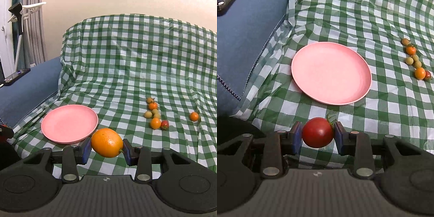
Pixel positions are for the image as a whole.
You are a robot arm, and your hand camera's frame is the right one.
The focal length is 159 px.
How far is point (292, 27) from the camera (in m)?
0.463
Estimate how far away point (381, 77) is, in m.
0.423
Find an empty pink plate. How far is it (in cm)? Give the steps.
Position in the image: (331, 71)
Edges: (291, 63), (371, 83)
Span in pixels = sqrt((371 - 291)^2 + (83 - 63)^2) = 82 px
Physical span: about 19.9 cm
Distance from the camera = focal length * physical span / span in pixels = 159 * 19.9 / 82 = 38.6 cm
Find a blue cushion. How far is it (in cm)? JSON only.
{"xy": [226, 43], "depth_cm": 24.0}
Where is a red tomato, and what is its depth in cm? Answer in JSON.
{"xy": [317, 131], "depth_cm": 13.0}
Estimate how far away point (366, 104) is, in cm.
36.4
